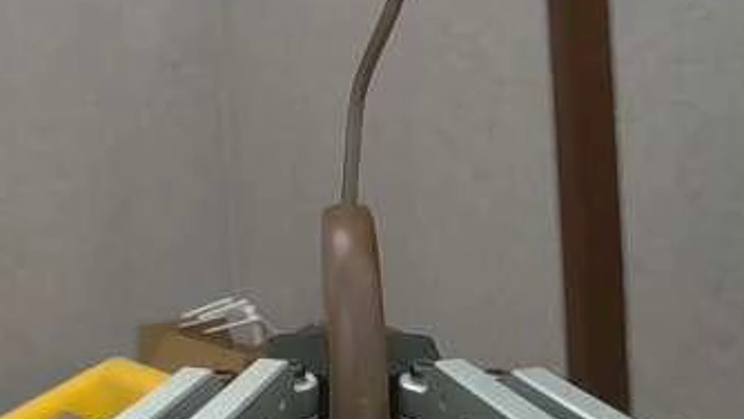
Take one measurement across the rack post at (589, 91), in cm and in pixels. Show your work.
True span ≈ 4.6 cm
Edge pixels: (554, 93), (614, 90)
Span in the image = √((614 − 554)² + (93 − 90)²) = 60 px
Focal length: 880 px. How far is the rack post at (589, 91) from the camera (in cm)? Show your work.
Depth = focal length × true span / span in the image = 880 × 4.6 / 60 = 67.5 cm
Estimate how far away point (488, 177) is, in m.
1.926
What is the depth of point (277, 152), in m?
2.611
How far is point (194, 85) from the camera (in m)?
2.817
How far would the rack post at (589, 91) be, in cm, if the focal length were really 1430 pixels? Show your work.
Depth = focal length × true span / span in the image = 1430 × 4.6 / 60 = 109.6 cm
